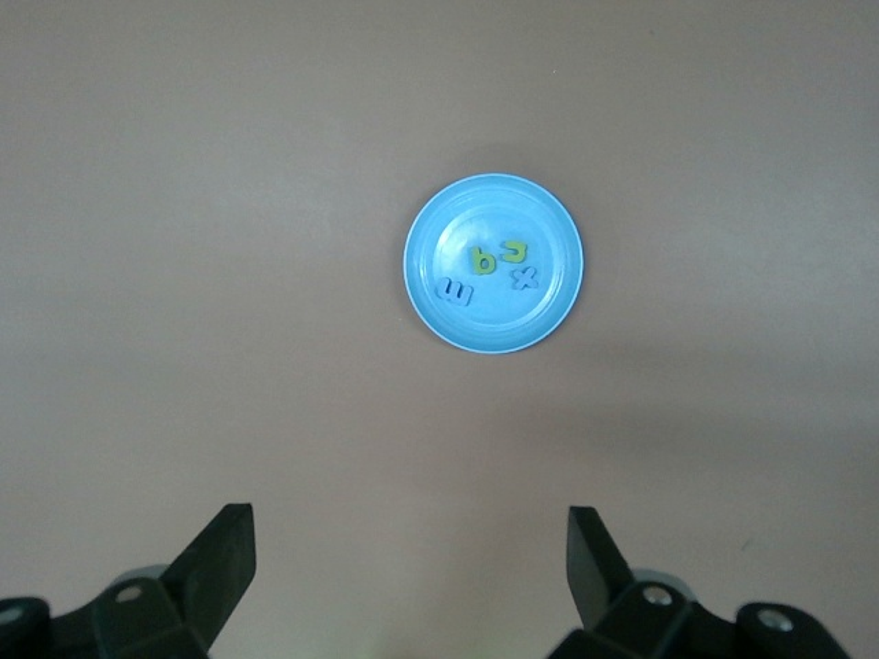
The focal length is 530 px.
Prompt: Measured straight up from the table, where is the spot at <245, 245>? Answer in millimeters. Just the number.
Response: 0

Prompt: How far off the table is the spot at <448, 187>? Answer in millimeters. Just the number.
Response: 23

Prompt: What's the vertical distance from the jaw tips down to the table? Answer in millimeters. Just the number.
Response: 470

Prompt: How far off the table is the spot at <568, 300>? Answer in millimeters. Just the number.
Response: 19

